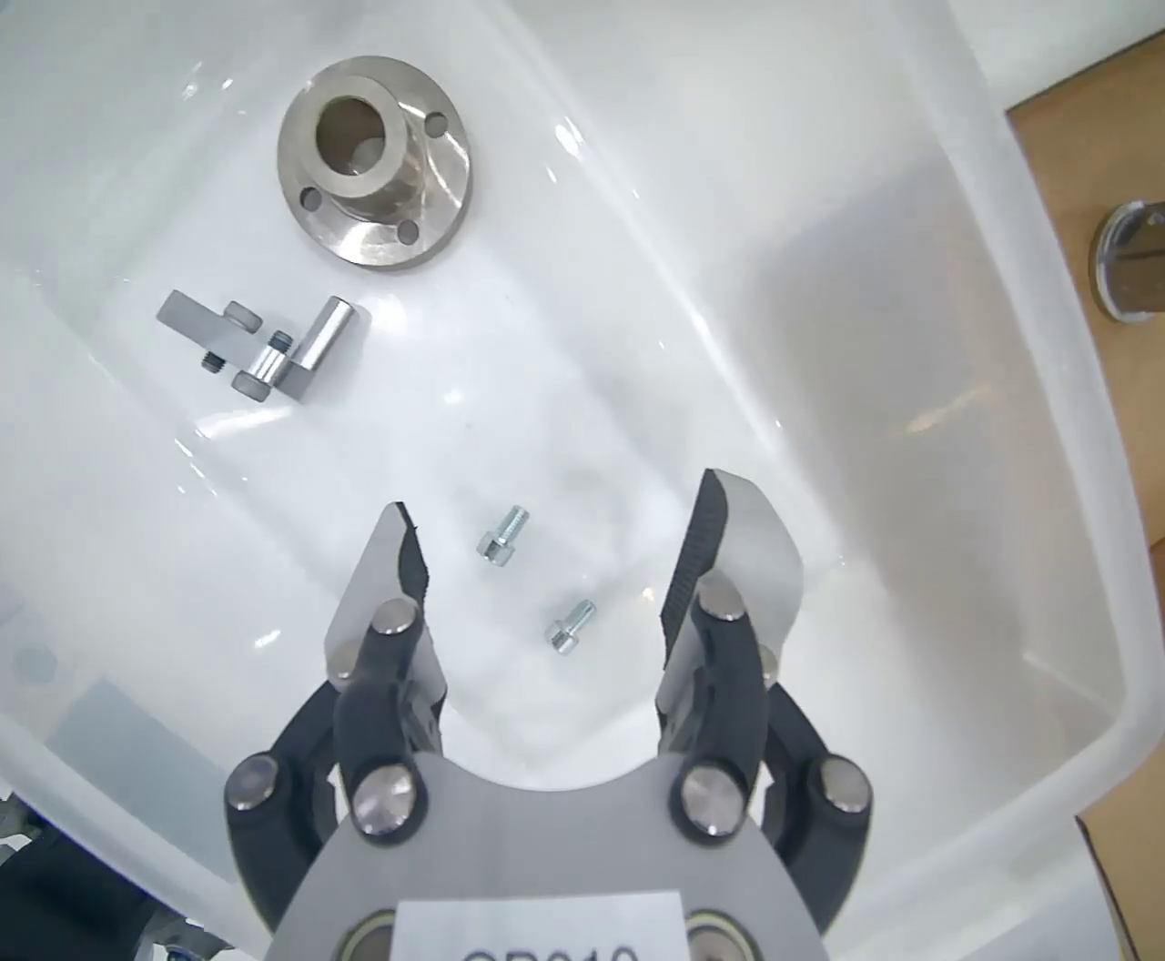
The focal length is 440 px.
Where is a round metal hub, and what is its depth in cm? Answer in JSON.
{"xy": [374, 148], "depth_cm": 13.0}
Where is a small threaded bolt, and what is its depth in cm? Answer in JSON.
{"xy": [564, 632], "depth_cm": 18.5}
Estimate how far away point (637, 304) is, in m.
0.15
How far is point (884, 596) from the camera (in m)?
0.19
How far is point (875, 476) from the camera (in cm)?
17.0
